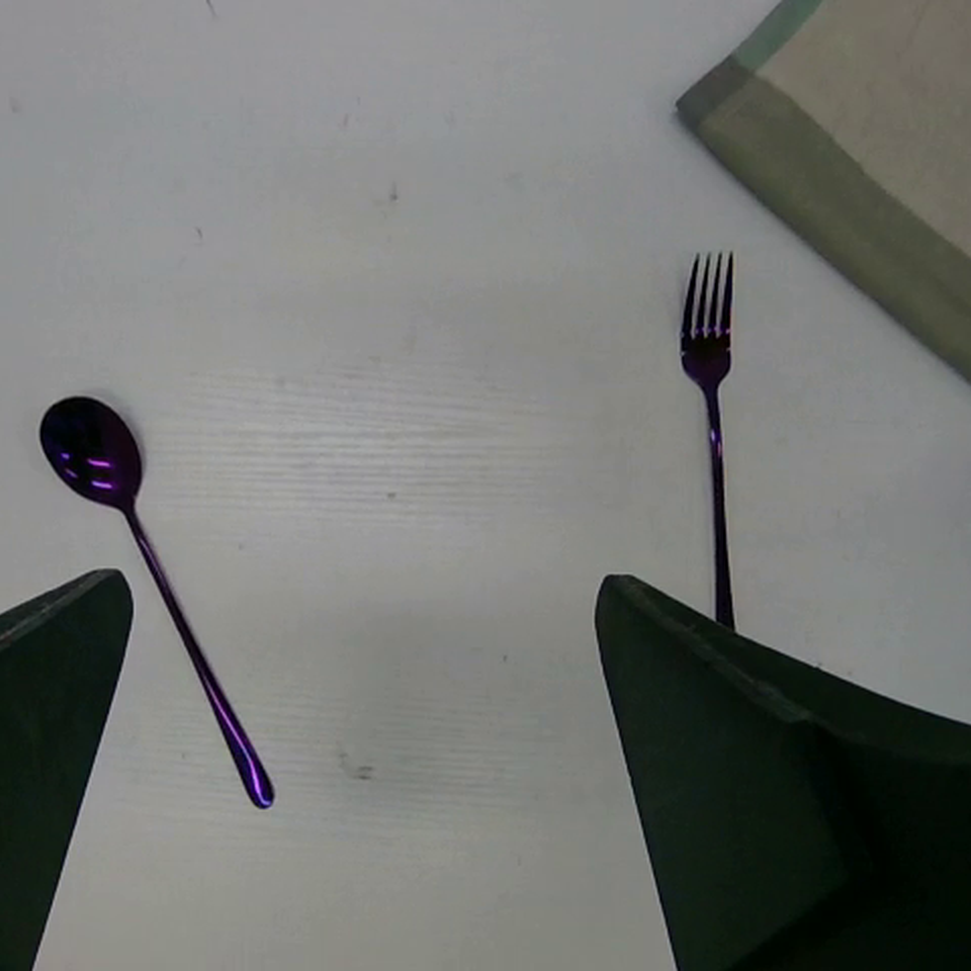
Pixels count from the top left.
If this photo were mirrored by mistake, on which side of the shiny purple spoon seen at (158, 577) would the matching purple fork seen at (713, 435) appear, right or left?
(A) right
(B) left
(B)
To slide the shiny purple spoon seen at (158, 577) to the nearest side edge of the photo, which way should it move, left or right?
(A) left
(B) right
(A)
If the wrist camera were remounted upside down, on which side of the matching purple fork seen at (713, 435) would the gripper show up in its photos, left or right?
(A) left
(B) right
(B)
